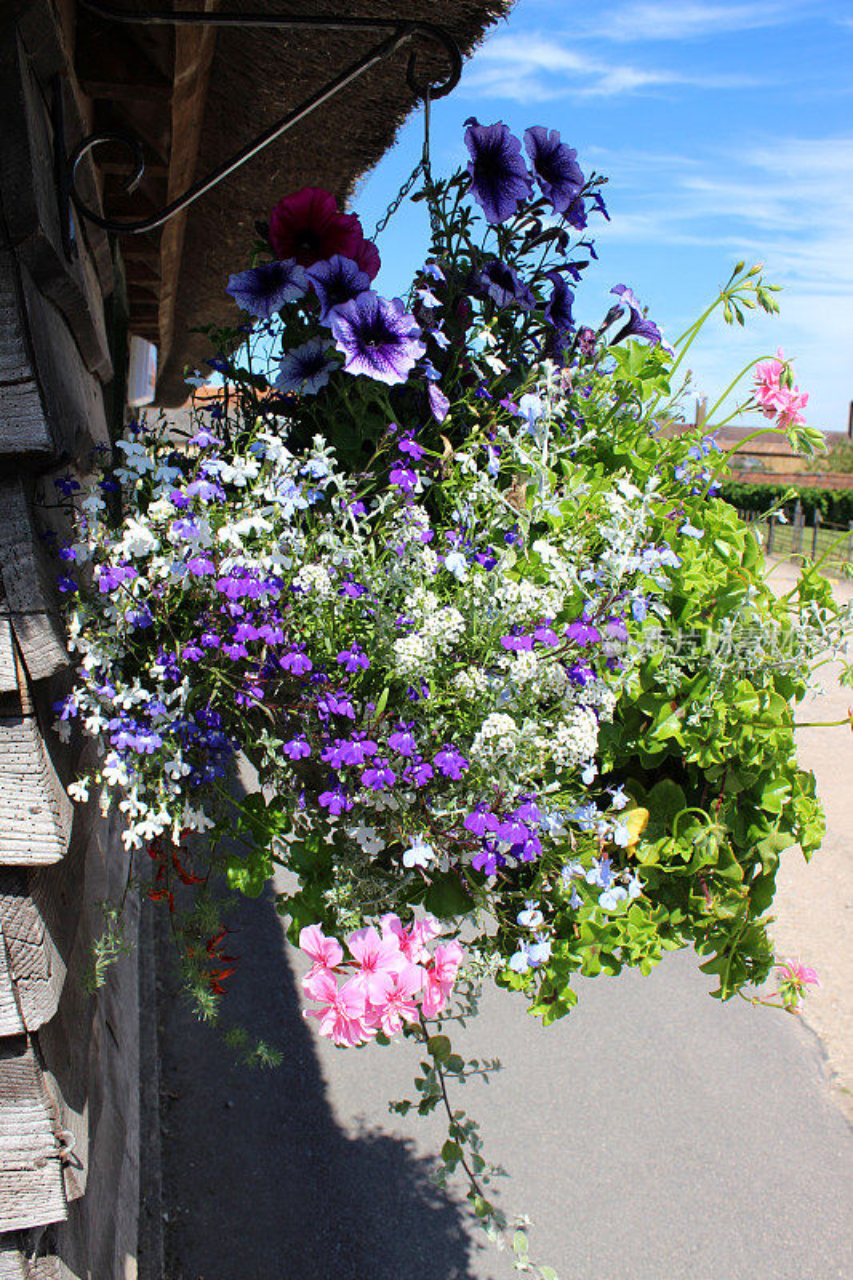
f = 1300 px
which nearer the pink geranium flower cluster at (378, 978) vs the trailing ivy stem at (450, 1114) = pink geranium flower cluster
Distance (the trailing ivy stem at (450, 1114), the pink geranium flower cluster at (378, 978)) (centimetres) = 25.0
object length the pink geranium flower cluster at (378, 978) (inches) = 4.1
